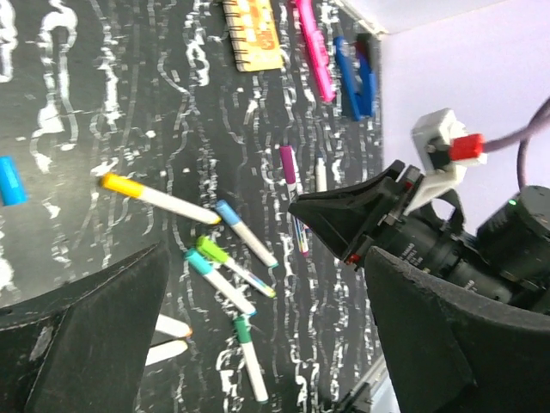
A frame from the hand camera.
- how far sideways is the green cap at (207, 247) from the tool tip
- Probably 0.060 m left.
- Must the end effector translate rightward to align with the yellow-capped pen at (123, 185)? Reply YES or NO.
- NO
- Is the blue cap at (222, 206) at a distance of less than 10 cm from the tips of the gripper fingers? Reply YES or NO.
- NO
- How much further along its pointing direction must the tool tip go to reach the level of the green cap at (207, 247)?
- That'd be 0.105 m.
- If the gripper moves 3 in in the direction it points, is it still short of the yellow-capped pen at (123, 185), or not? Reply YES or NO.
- YES
